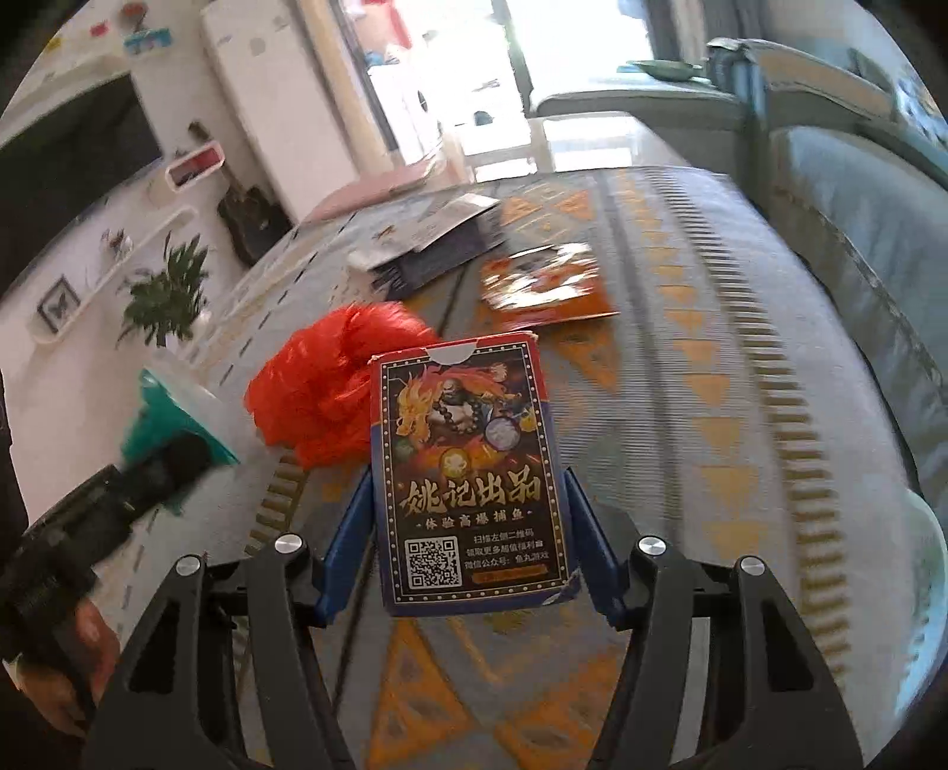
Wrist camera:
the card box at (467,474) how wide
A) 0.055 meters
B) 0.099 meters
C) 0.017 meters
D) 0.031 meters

A)

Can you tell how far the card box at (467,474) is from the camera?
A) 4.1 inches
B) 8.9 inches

A)

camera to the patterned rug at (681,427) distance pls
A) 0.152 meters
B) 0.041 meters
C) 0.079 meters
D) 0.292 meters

A)

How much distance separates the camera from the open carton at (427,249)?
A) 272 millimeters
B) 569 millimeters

A)

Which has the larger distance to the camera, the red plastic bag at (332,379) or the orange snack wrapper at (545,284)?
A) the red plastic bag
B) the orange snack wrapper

B)

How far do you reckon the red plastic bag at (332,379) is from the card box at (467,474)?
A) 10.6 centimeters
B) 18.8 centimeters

A)

